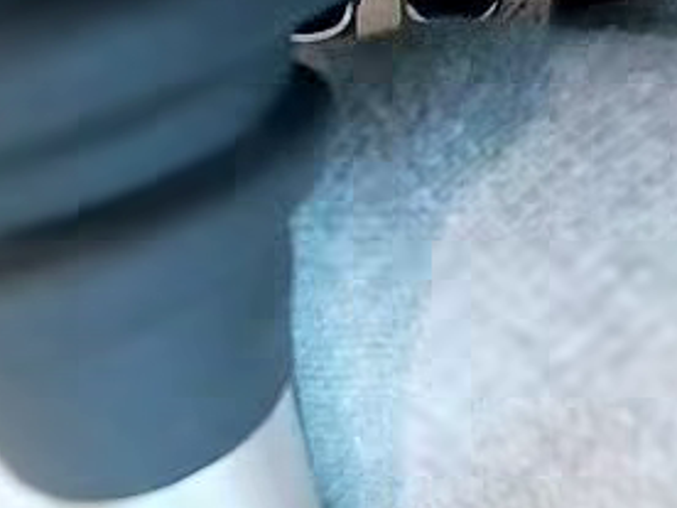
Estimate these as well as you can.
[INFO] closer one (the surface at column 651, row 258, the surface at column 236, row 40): the surface at column 236, row 40
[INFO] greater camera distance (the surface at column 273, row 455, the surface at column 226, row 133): the surface at column 273, row 455
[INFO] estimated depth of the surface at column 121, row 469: 8 cm
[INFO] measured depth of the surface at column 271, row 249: 7 cm
